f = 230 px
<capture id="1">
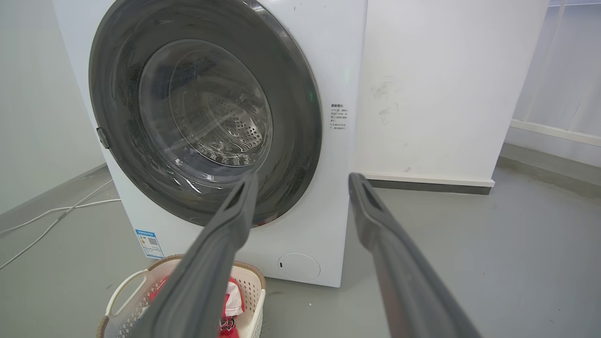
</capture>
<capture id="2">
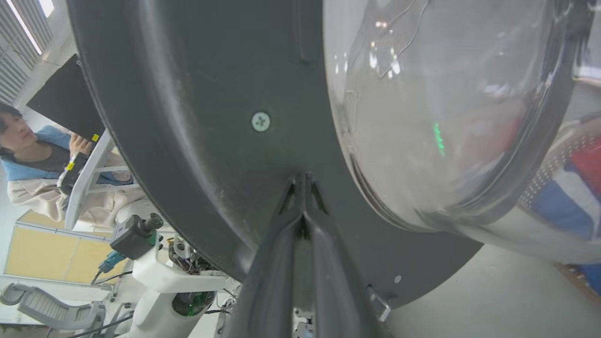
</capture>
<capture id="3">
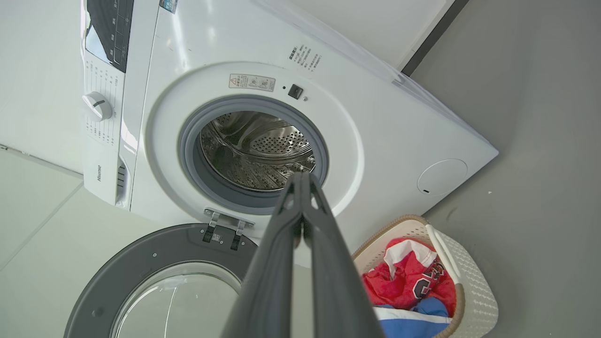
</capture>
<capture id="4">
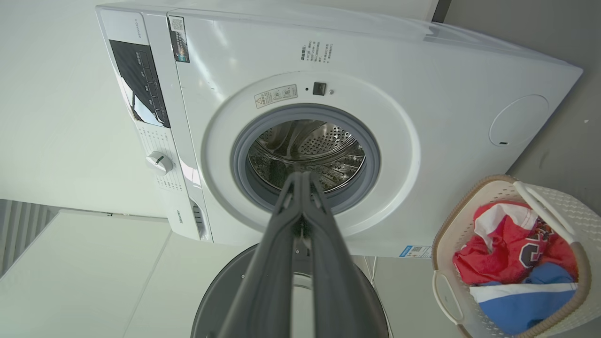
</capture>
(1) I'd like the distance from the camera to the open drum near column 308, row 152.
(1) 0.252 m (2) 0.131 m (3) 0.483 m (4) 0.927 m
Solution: (4) 0.927 m
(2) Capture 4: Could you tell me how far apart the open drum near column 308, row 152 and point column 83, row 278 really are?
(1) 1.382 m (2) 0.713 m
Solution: (1) 1.382 m
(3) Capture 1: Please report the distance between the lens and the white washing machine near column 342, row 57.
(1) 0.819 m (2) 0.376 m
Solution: (2) 0.376 m
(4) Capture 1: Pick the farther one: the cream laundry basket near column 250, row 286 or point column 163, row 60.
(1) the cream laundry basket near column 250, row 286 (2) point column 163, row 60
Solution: (1) the cream laundry basket near column 250, row 286
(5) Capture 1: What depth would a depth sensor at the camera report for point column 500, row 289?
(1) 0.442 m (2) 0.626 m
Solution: (2) 0.626 m
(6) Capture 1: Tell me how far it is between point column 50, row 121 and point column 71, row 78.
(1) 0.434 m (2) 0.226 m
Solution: (2) 0.226 m
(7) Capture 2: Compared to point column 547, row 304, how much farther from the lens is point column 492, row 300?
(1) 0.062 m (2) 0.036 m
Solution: (1) 0.062 m
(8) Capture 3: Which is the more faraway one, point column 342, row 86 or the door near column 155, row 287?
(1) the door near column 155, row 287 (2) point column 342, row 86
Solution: (1) the door near column 155, row 287
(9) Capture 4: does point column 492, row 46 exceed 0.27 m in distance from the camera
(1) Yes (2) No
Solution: (1) Yes
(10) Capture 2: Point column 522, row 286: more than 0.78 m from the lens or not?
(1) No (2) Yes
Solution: (1) No
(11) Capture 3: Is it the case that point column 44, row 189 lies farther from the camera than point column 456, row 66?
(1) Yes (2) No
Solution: (1) Yes
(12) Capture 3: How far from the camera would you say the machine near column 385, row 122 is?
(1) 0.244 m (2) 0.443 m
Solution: (2) 0.443 m
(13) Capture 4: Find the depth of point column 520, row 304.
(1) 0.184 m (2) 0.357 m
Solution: (2) 0.357 m
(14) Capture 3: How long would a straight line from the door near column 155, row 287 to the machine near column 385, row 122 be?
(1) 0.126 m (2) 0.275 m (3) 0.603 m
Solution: (3) 0.603 m
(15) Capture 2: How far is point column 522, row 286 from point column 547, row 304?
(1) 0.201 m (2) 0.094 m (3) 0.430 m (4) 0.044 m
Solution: (4) 0.044 m
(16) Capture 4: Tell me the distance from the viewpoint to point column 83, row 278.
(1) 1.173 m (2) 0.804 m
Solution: (1) 1.173 m
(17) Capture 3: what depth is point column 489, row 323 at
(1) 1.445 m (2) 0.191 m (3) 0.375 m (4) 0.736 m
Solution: (3) 0.375 m
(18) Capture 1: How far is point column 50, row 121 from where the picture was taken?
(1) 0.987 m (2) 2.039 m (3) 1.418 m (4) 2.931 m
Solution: (1) 0.987 m
